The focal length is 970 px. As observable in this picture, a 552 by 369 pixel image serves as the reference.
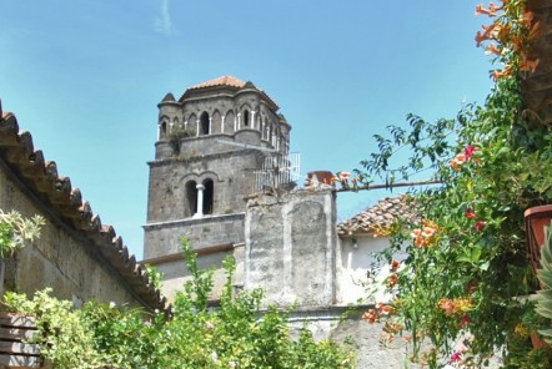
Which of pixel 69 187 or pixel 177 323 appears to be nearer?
pixel 69 187

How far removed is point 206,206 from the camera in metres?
40.3

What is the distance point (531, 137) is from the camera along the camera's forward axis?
538 centimetres

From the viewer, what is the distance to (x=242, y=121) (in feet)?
134

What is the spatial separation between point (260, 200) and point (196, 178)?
2436 centimetres

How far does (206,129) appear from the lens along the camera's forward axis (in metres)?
41.5

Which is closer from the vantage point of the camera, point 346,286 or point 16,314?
point 16,314

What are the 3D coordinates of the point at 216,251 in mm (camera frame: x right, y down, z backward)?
(-1145, 1298, -18754)

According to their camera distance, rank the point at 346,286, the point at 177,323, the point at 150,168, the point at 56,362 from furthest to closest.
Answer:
the point at 150,168
the point at 346,286
the point at 177,323
the point at 56,362

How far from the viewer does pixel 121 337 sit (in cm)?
506

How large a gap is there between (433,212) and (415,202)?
2.07ft

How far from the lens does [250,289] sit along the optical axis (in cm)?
1464

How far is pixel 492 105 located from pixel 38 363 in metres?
2.88

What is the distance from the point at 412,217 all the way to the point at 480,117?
1945mm

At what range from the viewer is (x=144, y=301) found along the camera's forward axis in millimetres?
7506

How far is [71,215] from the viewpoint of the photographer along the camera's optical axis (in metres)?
5.56

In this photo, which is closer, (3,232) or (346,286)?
(3,232)

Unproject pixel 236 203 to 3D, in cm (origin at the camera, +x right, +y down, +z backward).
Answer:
(-159, 80, -3935)

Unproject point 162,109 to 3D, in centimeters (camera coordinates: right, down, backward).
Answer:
(-490, -325, -4247)

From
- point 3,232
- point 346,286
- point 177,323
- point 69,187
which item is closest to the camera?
point 3,232

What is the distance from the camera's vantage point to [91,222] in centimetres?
579

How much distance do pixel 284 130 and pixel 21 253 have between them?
38628 mm

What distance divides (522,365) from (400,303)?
97 centimetres
